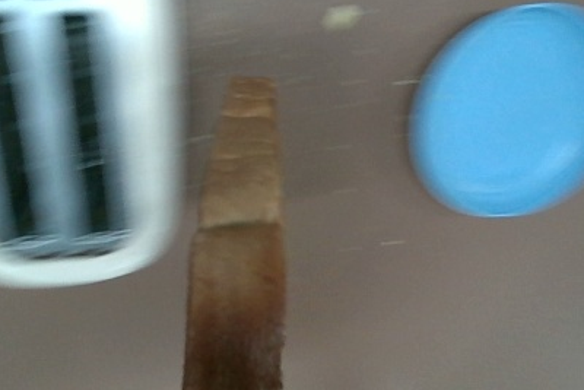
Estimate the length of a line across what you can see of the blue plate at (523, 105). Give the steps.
Actual span ≈ 19.5 cm
Edge pixels: (521, 6), (521, 213)
Span in pixels = 213 - 6 = 207 px
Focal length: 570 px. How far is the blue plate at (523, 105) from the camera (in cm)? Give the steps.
Depth = focal length * actual span / span in pixels = 570 * 19.5 / 207 = 53.7 cm
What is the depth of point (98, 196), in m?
0.328
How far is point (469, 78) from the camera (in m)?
0.505
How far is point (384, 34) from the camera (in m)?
0.481
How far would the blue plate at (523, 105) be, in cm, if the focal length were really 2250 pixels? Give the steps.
Depth = focal length * actual span / span in pixels = 2250 * 19.5 / 207 = 212.0 cm
